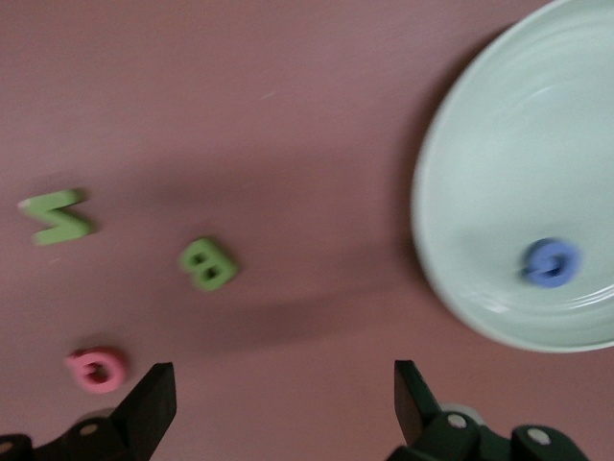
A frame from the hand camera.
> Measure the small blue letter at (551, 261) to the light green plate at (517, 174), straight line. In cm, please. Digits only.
5.9
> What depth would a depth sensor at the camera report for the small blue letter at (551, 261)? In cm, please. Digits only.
22.6
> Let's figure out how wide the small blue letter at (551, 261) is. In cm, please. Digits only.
3.3
